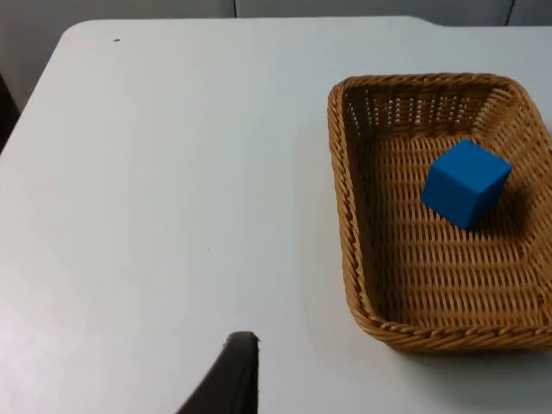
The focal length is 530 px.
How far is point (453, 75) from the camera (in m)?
0.544
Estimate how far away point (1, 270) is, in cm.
48.6
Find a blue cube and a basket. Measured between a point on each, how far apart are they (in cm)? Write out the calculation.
Blue cube: at (468, 176), depth ≈ 45.8 cm
Basket: at (432, 286), depth ≈ 45.3 cm
Offset across the image ≈ 10.0 cm
Depth offset = 45.8 − 45.3 = 0.5 cm
Total distance = √(offset across the image² + depth offset²) = √(10.0² + 0.5²) = 10.0 cm
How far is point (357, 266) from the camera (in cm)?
40.8
